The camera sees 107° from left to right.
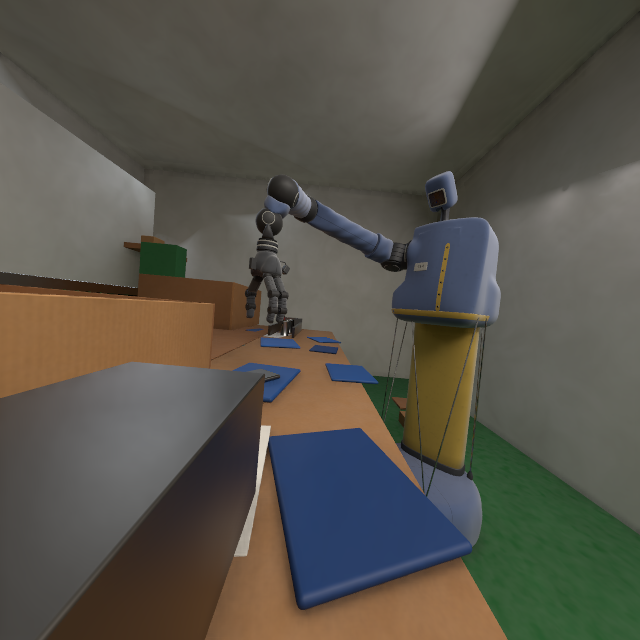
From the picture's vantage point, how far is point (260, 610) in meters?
0.179

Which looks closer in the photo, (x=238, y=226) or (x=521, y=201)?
(x=521, y=201)

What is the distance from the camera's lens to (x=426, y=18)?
1512mm

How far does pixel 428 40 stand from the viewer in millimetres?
1630

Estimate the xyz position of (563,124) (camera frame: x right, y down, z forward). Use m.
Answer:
(1.843, -1.479, 1.785)

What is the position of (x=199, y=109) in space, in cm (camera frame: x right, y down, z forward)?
(-123.0, -214.8, 240.7)

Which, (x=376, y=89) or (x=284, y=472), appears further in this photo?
(x=376, y=89)

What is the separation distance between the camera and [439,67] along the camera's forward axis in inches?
70.75

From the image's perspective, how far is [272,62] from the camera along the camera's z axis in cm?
187.4

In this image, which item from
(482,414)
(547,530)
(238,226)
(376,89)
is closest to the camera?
(547,530)

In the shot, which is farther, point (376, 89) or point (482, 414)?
point (482, 414)

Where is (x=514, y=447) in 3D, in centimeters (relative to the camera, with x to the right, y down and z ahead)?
(160.0, 104.9, 194.0)

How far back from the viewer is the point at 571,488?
1.495 meters

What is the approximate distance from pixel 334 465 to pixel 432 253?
1.048 meters

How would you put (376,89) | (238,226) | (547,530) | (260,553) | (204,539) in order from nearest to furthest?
(204,539) < (260,553) < (547,530) < (376,89) < (238,226)

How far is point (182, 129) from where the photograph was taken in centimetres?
271.7

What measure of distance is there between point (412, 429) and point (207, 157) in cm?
397.0

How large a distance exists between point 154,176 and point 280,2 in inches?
124.72

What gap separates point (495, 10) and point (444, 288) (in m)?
1.876

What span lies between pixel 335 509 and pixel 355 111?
2.994 meters

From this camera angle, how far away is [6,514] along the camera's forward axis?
83 millimetres

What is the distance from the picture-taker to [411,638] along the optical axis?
171mm

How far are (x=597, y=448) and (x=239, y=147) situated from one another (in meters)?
4.225
